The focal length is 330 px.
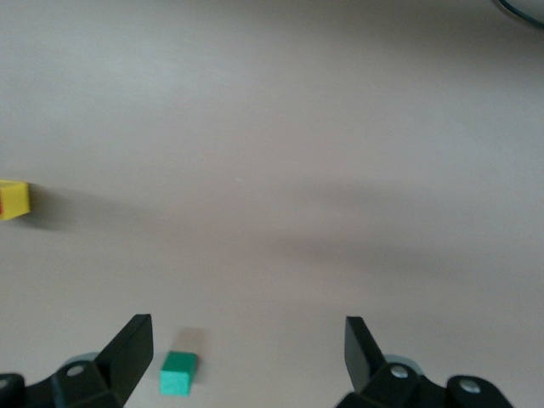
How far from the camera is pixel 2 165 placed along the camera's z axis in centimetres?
50.6

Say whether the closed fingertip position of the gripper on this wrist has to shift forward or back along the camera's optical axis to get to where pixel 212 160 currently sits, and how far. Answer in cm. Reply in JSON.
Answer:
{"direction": "forward", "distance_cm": 34.3}

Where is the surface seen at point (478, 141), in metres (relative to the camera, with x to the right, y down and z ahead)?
(0.316, -0.099, 0.504)

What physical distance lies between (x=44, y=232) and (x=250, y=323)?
0.37 m

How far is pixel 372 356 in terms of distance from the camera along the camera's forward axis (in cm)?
11.5

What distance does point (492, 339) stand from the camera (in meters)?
0.59

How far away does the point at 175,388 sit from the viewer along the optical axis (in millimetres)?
550

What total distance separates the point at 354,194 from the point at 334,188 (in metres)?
0.03

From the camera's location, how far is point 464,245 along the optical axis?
546mm

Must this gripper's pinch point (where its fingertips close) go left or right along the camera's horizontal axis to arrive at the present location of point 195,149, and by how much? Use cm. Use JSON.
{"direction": "left", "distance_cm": 10.9}

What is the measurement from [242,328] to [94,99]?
440mm

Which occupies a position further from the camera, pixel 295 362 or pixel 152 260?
pixel 295 362

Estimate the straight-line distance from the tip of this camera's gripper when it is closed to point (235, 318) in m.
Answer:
0.44

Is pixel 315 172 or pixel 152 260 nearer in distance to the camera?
pixel 315 172

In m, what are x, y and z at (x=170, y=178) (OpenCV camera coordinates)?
(-0.162, -0.043, 0.513)

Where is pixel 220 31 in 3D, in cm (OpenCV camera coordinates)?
(-7.6, -24.6, 46.3)

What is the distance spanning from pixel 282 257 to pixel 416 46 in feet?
1.24

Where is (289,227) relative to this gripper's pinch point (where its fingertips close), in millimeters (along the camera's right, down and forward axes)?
(36, -24, 371)

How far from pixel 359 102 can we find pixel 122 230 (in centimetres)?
42.3

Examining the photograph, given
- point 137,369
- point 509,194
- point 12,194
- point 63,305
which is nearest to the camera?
point 137,369

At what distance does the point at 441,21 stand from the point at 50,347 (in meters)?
0.83

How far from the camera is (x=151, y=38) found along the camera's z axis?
18.26 inches

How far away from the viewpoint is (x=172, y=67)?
1.554 feet

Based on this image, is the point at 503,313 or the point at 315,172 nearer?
the point at 315,172

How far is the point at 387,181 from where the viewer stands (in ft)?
1.70

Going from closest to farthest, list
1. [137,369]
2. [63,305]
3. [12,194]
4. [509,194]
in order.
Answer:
[137,369], [12,194], [509,194], [63,305]

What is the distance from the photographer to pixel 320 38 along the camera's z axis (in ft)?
1.53
